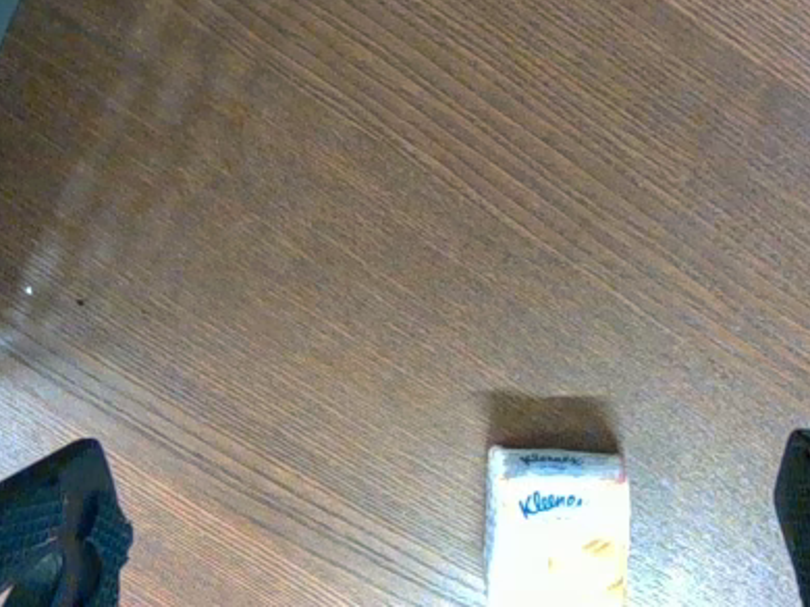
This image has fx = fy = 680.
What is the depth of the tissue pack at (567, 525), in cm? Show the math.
True size ≈ 5.6 cm
Opposite edges: (487, 525), (630, 525)
Size in pixels = 630 - 487 = 143 px
Depth = focal length · true size / size in pixels = 680 · 5.6 / 143 = 26.6 cm
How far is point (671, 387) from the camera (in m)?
0.278
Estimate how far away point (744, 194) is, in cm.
26.5
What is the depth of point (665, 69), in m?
0.260
